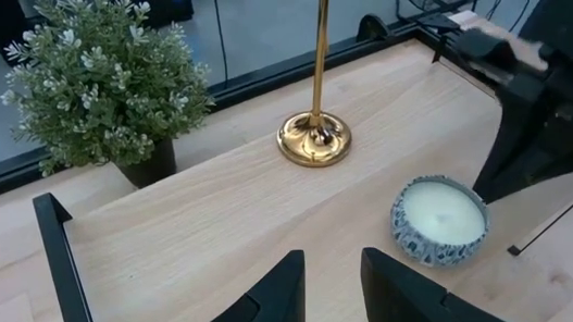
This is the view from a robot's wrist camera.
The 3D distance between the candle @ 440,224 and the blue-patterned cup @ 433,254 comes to 22 millimetres.
